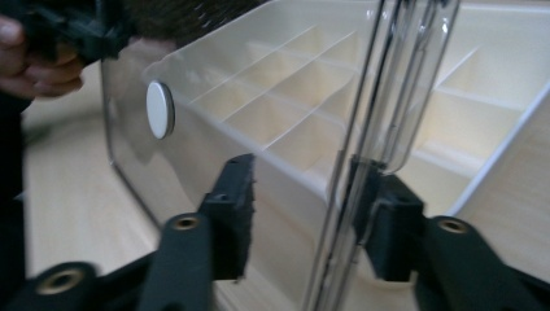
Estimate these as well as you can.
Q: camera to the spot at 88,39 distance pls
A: about 9.6 in
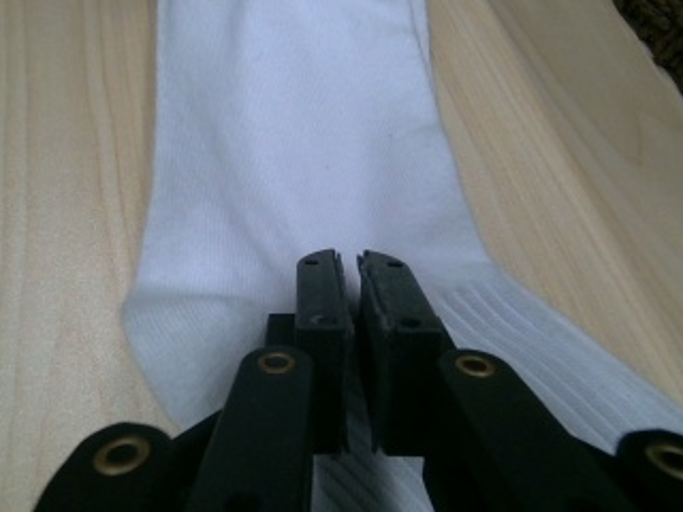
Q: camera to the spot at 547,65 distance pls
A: about 6.4 in
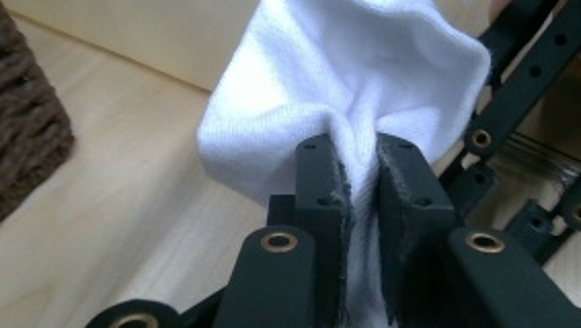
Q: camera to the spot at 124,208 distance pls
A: about 6.4 in
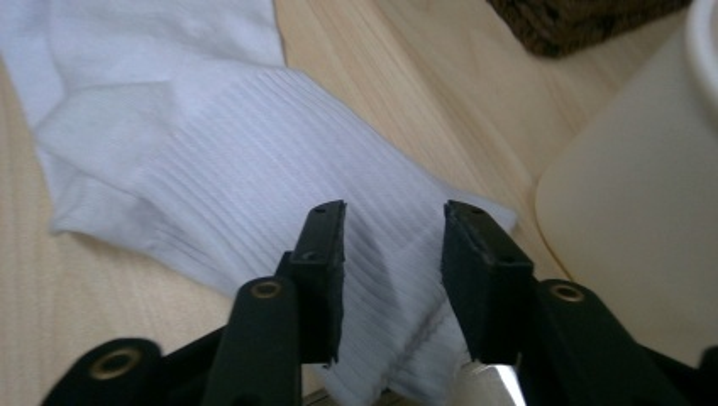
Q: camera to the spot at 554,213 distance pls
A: about 4.8 in
